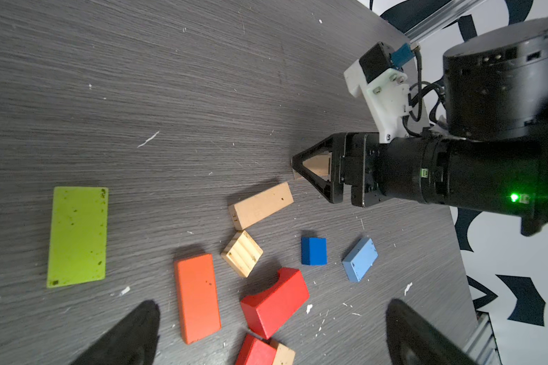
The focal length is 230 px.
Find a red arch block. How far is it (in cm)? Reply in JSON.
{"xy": [269, 307], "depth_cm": 21.2}
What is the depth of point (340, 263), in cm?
32.0
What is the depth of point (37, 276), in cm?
15.2
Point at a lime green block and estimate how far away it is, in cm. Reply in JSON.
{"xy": [78, 241], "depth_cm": 15.6}
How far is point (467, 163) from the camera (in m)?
0.17
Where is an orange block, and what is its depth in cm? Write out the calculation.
Position in the image: (194, 270)
Edges: (178, 301), (217, 296)
Size in pixels = √((217 - 178)² + (301 - 296)²) = 39 px
Actual size ≈ 3.1 cm
Distance = focal length · actual size / size in pixels = 230 · 3.1 / 39 = 18.3 cm
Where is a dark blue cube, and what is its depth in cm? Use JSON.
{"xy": [313, 246], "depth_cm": 27.8}
